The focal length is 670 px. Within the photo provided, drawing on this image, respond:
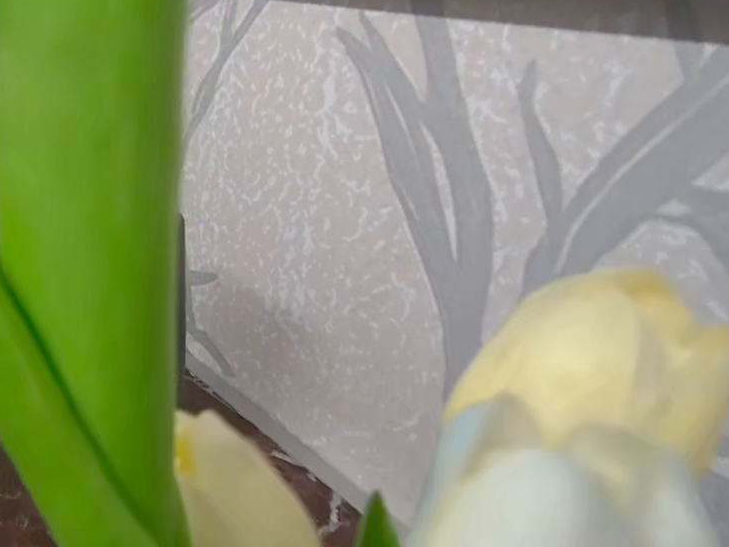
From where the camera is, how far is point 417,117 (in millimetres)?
542

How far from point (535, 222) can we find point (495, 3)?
0.133 metres

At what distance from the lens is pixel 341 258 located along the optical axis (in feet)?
1.991

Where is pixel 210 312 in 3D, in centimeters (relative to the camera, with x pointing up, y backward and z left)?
(-4.1, -74.0, 16.9)

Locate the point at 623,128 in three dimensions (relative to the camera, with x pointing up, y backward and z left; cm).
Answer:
(7.5, -46.0, -13.2)

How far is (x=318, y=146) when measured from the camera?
23.74 inches

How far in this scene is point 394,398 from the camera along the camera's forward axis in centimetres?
59.5

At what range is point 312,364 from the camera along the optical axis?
0.648m

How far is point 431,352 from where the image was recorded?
566 mm

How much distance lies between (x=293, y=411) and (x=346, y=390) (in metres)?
0.078

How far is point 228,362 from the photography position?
0.734 meters

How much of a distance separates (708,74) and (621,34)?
4.7 cm

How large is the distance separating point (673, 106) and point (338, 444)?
0.350 meters

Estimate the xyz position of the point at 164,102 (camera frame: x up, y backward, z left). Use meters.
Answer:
(0.018, -0.074, 0.022)

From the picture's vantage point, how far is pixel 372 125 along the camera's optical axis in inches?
22.25

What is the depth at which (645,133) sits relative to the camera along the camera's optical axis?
45.5 cm
